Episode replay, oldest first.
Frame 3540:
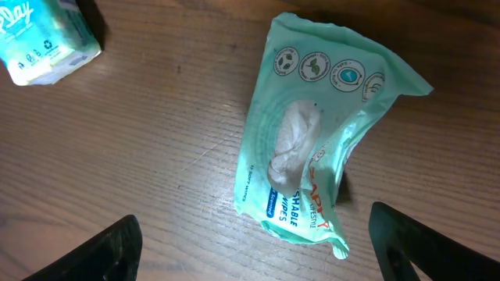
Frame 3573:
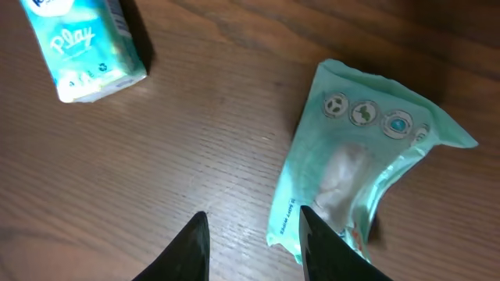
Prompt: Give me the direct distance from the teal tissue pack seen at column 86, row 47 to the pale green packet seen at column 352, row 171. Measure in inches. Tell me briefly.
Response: About 7 inches, straight-line.

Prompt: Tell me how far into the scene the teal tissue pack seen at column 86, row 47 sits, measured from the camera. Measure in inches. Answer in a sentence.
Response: I'd estimate 6 inches.

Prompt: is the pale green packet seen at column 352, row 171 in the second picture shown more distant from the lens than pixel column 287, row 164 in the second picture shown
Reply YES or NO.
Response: NO

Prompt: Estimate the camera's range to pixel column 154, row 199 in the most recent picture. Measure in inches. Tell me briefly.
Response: About 7 inches.

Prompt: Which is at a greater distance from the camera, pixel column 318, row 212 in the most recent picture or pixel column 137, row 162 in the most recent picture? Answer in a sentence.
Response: Pixel column 137, row 162 in the most recent picture lies farther out.

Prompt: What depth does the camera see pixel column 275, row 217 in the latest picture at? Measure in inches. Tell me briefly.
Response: Close to 6 inches.

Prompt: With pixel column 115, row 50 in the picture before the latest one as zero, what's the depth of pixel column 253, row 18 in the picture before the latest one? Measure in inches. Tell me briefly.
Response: Approximately -1 inch.

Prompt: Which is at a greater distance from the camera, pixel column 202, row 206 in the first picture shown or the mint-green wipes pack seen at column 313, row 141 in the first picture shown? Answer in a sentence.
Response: I think pixel column 202, row 206 in the first picture shown.

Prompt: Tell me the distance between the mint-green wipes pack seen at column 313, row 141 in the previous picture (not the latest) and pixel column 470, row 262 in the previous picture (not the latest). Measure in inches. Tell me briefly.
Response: Somewhere around 3 inches.

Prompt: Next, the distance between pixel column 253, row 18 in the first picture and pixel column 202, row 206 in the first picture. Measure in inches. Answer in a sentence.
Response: I get 5 inches.

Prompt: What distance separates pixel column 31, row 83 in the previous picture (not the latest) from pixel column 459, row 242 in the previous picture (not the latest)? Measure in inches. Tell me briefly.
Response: About 11 inches, straight-line.

